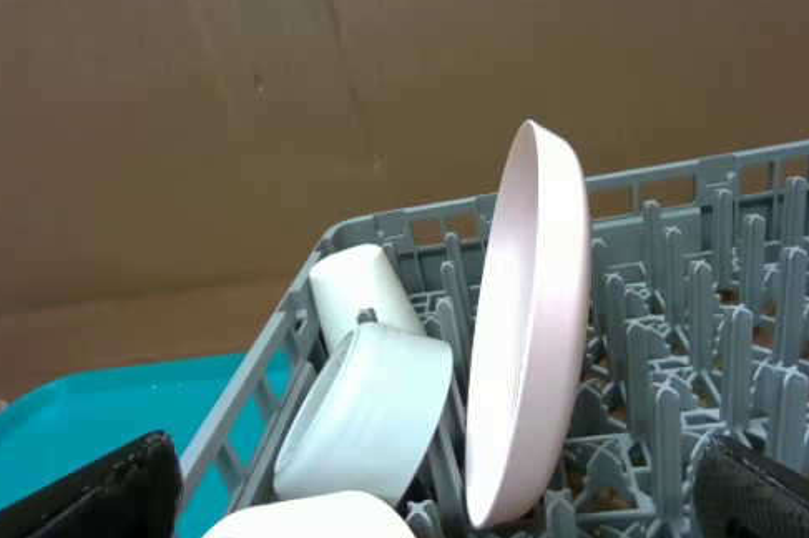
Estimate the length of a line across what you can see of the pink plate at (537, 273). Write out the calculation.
True size: about 14.5 cm
Opposite edges: (506, 520), (556, 137)
Size in the image = sqrt((556 - 506)^2 + (520 - 137)^2) = 386 px
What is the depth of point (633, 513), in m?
0.261
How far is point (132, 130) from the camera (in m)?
0.620
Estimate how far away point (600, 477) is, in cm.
28.7
